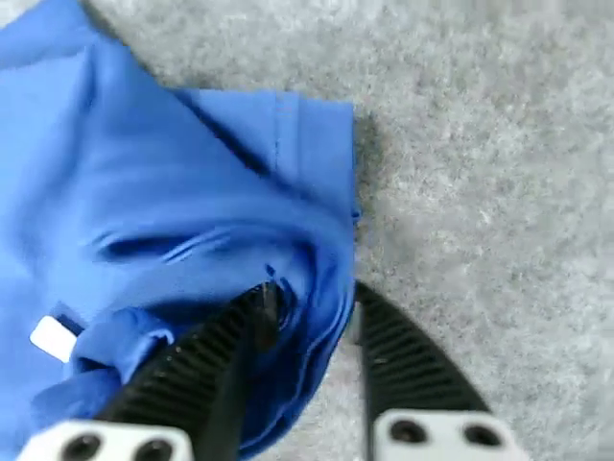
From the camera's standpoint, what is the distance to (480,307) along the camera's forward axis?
18.3 cm

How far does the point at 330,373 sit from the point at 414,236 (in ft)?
0.235

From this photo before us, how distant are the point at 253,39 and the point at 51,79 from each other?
63 mm

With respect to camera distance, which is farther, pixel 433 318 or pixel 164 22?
pixel 433 318

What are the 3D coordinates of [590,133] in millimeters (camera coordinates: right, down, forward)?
(107, -33, 159)

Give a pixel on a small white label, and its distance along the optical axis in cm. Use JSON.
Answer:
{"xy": [51, 336], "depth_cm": 15.0}

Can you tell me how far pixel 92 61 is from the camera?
0.128 meters

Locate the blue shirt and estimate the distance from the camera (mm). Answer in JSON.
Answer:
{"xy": [174, 183], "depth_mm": 133}

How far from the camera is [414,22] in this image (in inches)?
5.65

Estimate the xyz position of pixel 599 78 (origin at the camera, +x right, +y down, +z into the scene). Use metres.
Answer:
(0.106, -0.051, 0.152)

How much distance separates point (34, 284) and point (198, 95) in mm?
84

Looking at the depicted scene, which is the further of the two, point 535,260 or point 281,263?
point 535,260

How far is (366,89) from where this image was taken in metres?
0.151

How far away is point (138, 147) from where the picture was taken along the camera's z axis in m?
0.133

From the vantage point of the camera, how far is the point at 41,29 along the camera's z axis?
0.132m

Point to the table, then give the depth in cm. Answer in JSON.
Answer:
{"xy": [480, 144], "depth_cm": 15.9}

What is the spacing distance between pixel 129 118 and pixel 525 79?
132 millimetres

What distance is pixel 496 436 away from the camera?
73 millimetres

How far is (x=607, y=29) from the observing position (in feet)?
0.481
